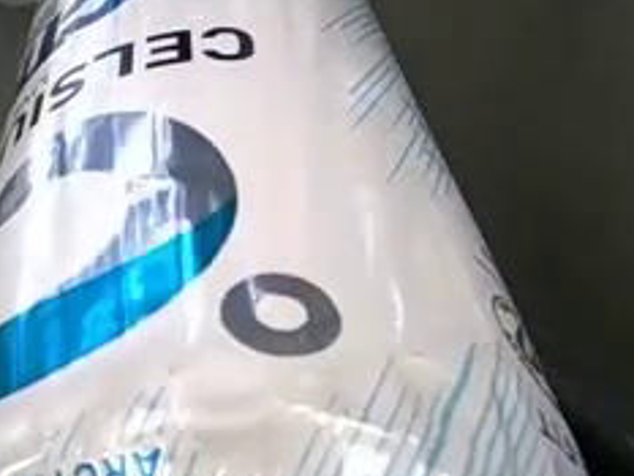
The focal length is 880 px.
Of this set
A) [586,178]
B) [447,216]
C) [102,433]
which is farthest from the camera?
[586,178]

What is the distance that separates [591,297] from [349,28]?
32.6 cm

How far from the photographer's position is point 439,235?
88mm

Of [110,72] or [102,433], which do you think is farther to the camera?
[110,72]

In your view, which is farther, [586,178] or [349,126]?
[586,178]

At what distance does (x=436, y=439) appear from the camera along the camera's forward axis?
69 mm

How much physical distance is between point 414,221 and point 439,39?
386mm

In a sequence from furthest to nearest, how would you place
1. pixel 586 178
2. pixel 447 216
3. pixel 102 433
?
pixel 586 178, pixel 447 216, pixel 102 433

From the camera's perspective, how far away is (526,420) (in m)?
0.074

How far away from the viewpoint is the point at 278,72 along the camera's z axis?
3.85 inches

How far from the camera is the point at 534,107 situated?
0.443 m

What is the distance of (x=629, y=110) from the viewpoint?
0.440m

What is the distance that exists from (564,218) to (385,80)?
33.4 centimetres

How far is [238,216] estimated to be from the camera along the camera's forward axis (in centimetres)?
8.1

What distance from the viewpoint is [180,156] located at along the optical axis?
86 mm

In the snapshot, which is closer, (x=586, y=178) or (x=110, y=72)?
(x=110, y=72)

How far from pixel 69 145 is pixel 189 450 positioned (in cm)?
4.0

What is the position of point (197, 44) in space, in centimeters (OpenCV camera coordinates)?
(-1.4, -2.2, 9.9)

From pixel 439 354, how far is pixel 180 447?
23 millimetres

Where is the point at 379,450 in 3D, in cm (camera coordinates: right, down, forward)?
(0.4, 1.5, 6.6)

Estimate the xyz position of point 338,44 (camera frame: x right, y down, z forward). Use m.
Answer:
(0.002, -0.023, 0.108)

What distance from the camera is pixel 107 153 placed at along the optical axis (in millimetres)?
87

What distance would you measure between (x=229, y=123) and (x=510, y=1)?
0.399 metres
